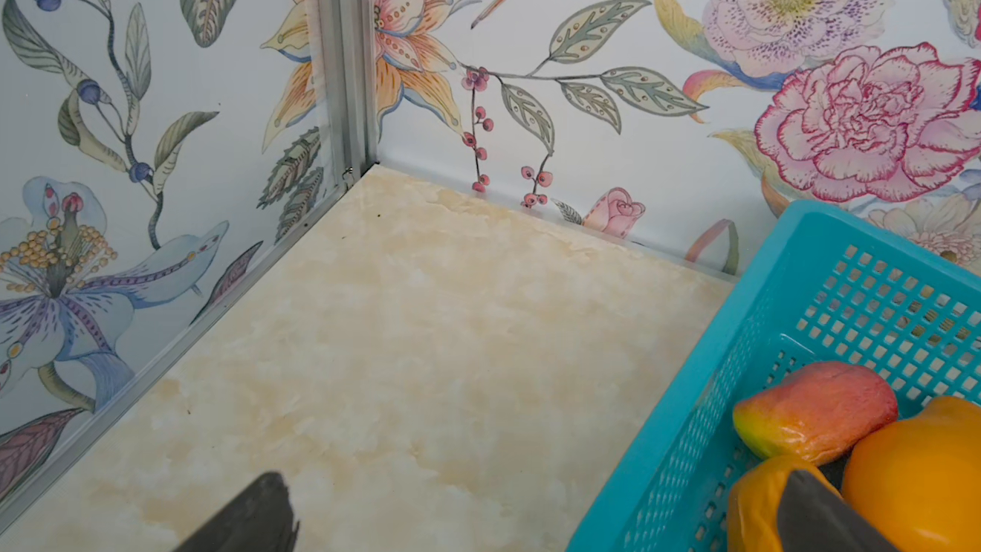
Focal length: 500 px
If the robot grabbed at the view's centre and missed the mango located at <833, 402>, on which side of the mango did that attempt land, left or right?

left

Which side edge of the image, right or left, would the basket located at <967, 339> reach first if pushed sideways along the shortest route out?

right

